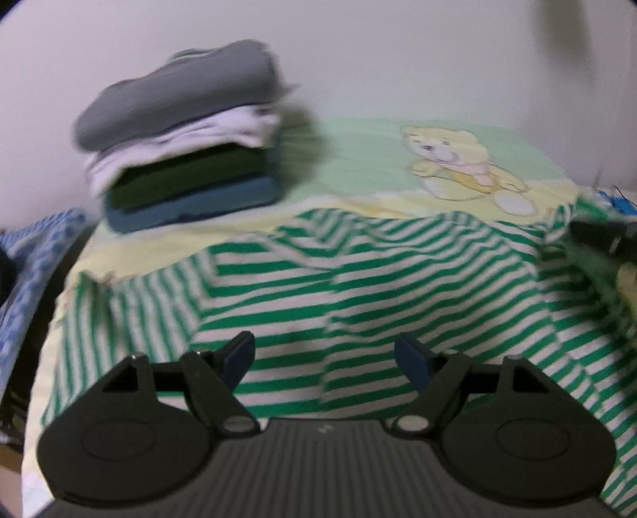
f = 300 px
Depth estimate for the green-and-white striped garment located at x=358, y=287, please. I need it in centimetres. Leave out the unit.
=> 22.2
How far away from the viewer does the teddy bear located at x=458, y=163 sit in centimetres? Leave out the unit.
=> 39.7
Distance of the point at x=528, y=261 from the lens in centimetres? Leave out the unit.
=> 21.3
